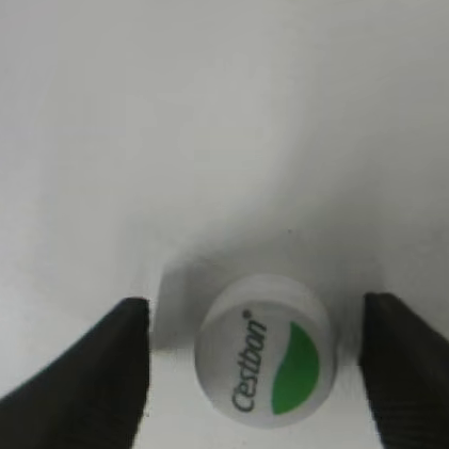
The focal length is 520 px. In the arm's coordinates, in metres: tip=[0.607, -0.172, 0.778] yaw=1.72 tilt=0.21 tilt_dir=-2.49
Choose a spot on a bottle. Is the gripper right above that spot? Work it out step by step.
Bottle: at (266, 341)
Going straight down, the gripper lands at: (259, 336)
Gap right in the image ≈ 0.003 m
Gap up in the image ≈ 0.004 m
Image right, in the arm's axes = (cos(yaw), sin(yaw)) = (cos(1.72), sin(1.72)) = (-0.149, 0.989)
Image up, in the arm's axes = (-sin(yaw), cos(yaw)) = (-0.989, -0.149)
Move = gap right * image right + gap up * image up = 0.003 * (-0.149, 0.989) + 0.004 * (-0.989, -0.149) = (-0.004, 0.002) m
New position = tip + move = (0.607, -0.172) + (-0.004, 0.002) = (0.603, -0.170) m
Length of the move = sqrt((-0.004)^2 + 0.002^2) = 0.004 m
Lined up (within 0.02 m)? 0.004 < 0.02, so yes
